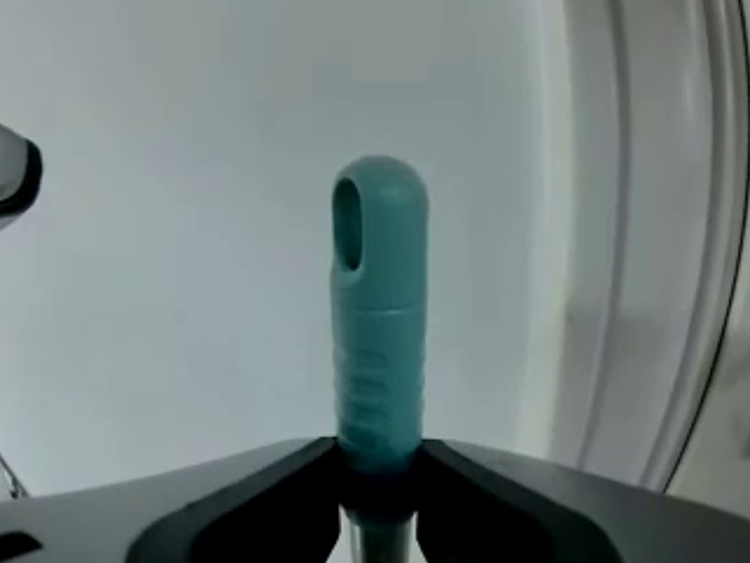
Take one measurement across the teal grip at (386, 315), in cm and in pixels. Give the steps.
Real size ~ 2.3 cm
Edge pixels: (332, 315), (426, 315)
Apparent size = 426 - 332 = 94 px
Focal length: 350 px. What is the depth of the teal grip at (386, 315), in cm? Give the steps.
Depth = focal length * real size / apparent size = 350 * 2.3 / 94 = 8.6 cm
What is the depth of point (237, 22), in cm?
18.1
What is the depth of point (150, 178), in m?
0.22
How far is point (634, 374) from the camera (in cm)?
15.9
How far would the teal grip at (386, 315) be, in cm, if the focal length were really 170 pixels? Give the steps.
Depth = focal length * real size / apparent size = 170 * 2.3 / 94 = 4.2 cm
